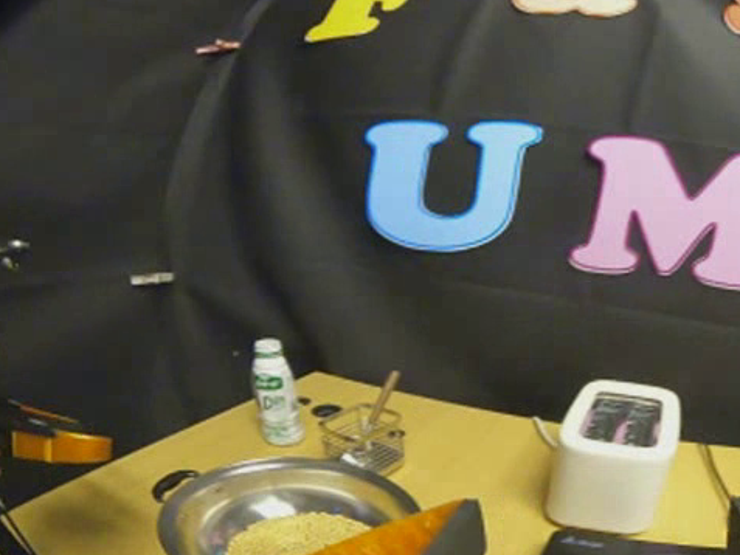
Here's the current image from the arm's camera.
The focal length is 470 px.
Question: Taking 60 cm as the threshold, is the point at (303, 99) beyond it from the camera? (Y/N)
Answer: Y

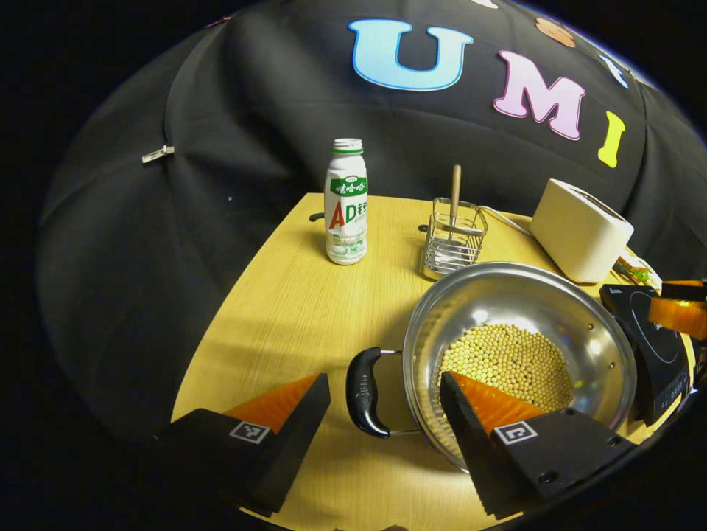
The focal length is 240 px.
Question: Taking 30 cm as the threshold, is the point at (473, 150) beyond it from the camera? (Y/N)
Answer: Y

